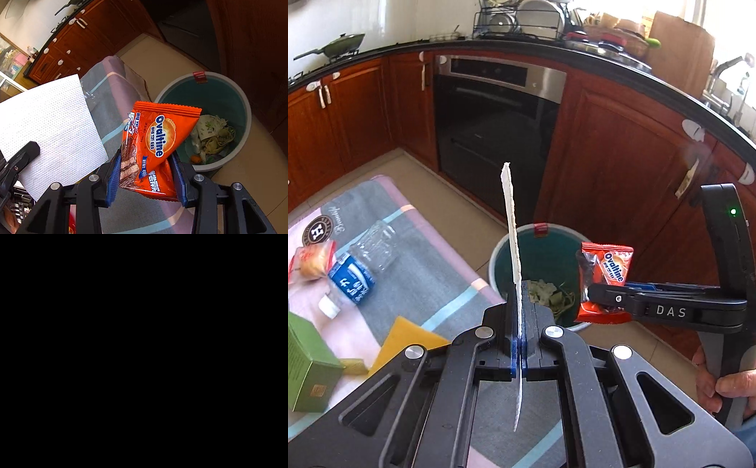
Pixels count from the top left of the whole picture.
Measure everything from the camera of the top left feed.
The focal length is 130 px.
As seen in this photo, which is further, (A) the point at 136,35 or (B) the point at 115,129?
(A) the point at 136,35

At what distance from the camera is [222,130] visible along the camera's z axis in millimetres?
388

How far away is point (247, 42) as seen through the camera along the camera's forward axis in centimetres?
26.0

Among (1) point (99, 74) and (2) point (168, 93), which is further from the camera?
(1) point (99, 74)

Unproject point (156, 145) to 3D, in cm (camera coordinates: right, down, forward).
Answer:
(1.0, 2.3, 10.7)

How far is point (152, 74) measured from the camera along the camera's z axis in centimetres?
103.7

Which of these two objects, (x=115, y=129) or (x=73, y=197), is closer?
(x=73, y=197)

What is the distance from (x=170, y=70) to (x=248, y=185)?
91.0cm

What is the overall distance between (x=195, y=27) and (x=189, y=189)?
619mm

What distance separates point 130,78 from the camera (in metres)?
0.552

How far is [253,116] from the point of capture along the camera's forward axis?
531 millimetres

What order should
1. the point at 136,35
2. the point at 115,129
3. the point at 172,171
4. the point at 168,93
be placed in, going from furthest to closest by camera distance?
the point at 136,35
the point at 168,93
the point at 115,129
the point at 172,171

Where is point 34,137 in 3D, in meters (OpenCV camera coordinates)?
(-0.135, 0.024, 0.121)

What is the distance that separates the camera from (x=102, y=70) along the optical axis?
455mm

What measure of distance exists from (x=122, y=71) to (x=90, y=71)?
145 mm

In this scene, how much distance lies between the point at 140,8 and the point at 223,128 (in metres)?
0.942

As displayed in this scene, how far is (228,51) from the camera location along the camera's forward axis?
0.381 meters

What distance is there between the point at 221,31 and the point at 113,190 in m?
0.511

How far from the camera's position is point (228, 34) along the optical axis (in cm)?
31.2

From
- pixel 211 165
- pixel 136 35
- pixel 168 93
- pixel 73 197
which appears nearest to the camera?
pixel 73 197

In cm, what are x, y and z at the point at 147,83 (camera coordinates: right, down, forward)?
(2.6, -25.8, 102.1)

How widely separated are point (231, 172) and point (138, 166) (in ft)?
2.039

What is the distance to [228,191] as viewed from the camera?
0.065 m
